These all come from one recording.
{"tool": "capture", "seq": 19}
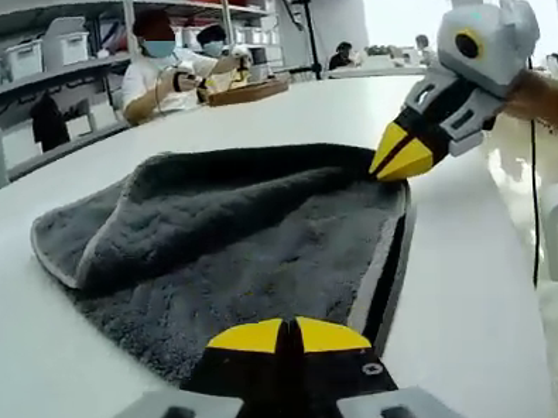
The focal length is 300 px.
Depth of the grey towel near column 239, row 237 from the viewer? 0.228 metres
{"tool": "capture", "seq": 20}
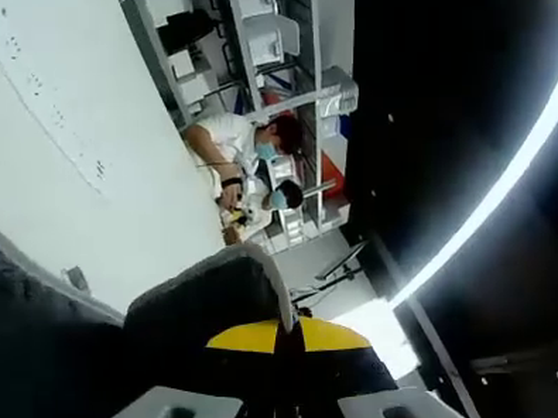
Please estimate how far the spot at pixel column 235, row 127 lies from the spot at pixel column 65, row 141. 1.404 metres
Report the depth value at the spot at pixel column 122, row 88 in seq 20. 0.474 metres
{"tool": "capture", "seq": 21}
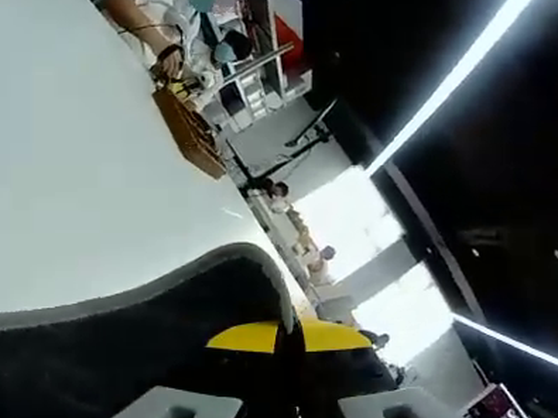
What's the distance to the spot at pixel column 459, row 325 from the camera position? 5.137 metres
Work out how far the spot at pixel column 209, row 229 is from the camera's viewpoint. 0.622 metres
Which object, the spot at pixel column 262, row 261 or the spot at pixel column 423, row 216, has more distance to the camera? the spot at pixel column 423, row 216
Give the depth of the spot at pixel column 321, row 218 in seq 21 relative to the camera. 5.859 metres
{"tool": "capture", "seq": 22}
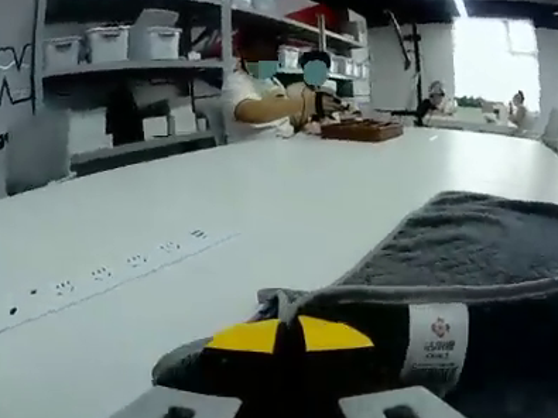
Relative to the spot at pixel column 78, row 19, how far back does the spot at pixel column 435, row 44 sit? 2.989 metres
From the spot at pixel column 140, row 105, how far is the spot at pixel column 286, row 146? 2.302 metres
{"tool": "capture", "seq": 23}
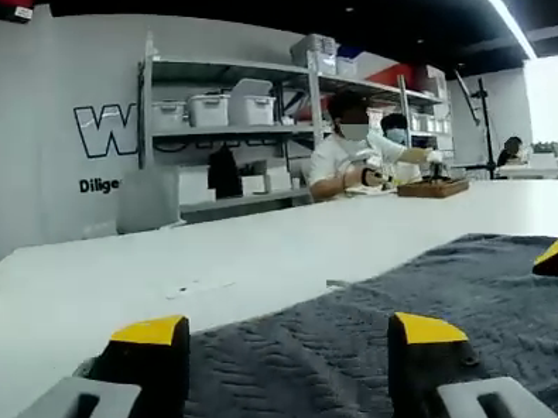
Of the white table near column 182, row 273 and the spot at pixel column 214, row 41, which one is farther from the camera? the spot at pixel column 214, row 41
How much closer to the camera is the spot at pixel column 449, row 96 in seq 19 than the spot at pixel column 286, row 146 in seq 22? 0.800 metres
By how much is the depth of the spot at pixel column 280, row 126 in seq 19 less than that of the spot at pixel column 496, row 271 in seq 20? 2.161 metres
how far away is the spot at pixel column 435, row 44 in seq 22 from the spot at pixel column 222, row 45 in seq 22 4.755 metres
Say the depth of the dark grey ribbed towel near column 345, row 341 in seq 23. 0.270 metres
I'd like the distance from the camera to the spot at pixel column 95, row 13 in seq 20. 0.377 metres
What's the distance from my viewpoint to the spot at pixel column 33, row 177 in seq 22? 1.270 metres
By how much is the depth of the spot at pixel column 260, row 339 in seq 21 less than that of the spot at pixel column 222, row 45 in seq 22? 2.252 metres
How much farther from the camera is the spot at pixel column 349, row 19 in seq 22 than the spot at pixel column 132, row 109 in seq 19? 2.959 metres
